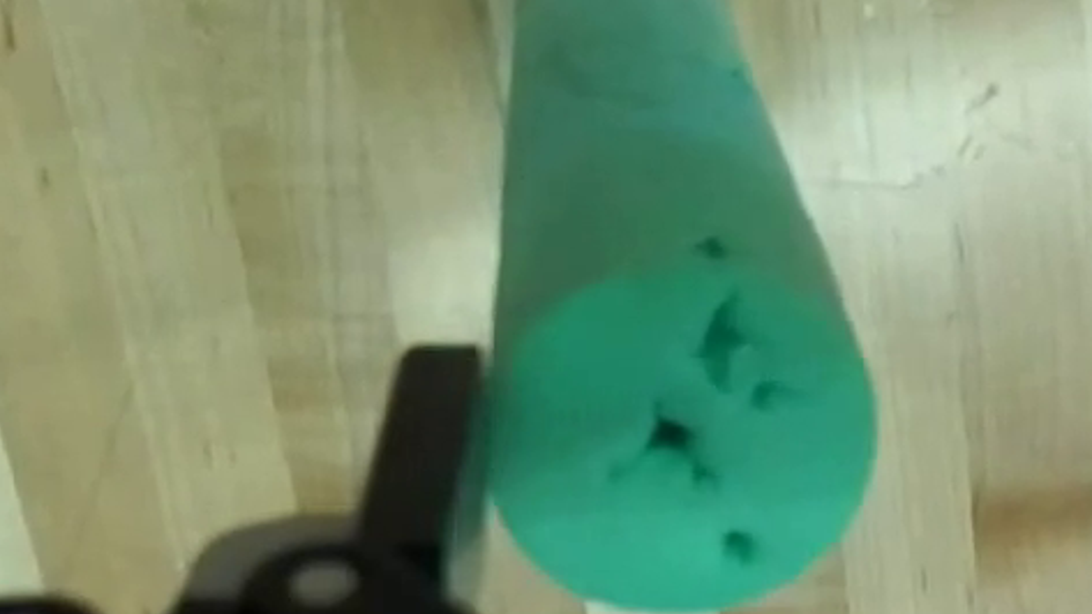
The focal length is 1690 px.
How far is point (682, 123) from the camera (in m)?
0.194
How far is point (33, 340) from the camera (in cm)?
32.3
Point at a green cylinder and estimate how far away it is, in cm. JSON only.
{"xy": [677, 375], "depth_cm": 15.7}
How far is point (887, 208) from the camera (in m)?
0.319
